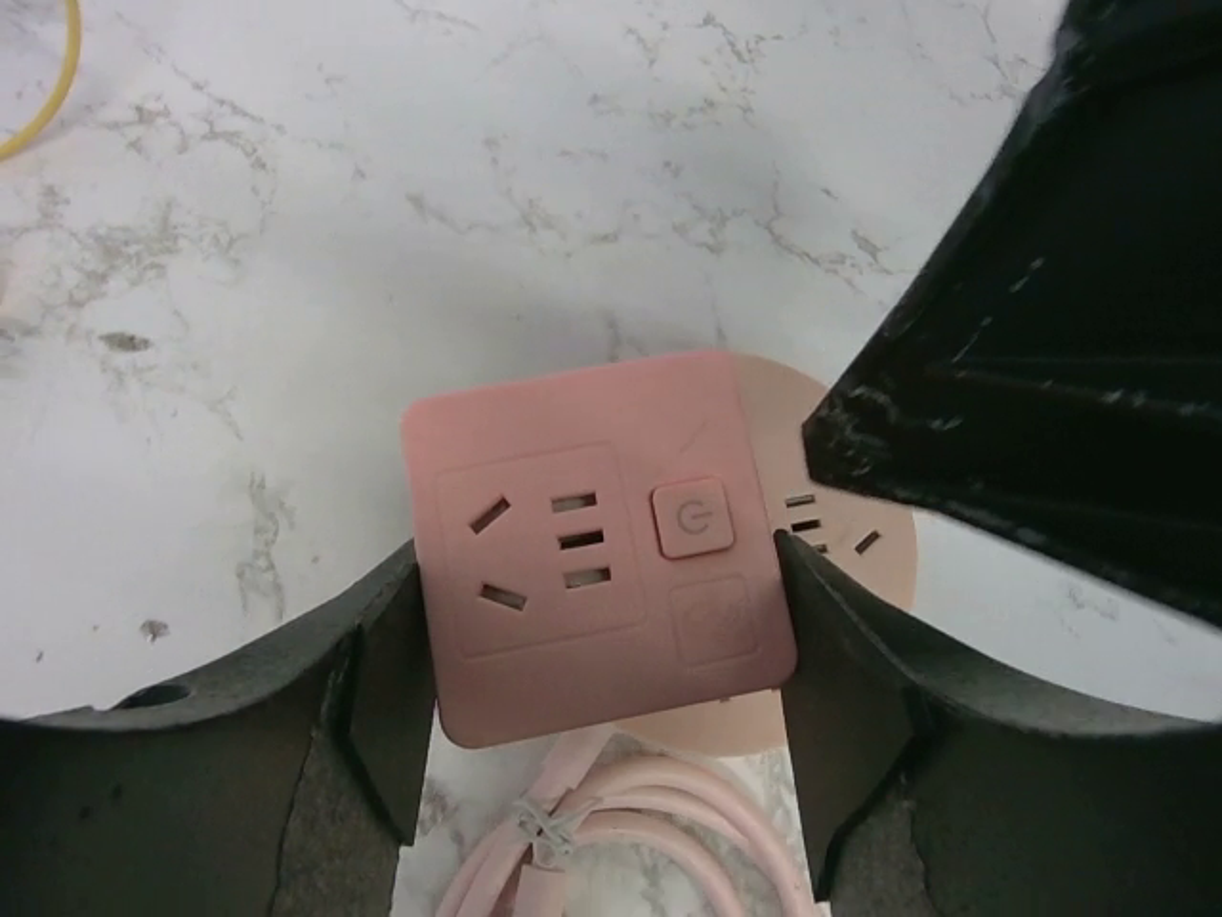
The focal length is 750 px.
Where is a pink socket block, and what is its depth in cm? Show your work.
Pixel: (600, 572)
Edge pixels: (556, 375), (625, 717)
Span in the image = √((625 - 556)² + (717 - 375)²) = 349 px
Real span ≈ 5.7 cm
Depth = focal length · real span / span in the image = 750 · 5.7 / 349 = 12.2 cm
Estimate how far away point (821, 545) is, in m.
0.182
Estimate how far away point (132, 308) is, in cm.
21.0
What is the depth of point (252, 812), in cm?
6.5
